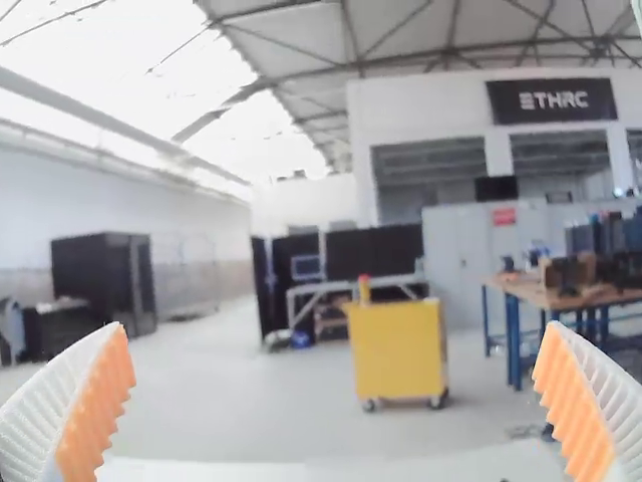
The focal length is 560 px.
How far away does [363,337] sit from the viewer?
3786 millimetres

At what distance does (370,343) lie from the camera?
3.77 meters

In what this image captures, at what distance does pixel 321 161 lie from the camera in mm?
7722

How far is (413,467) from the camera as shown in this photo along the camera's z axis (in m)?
1.22
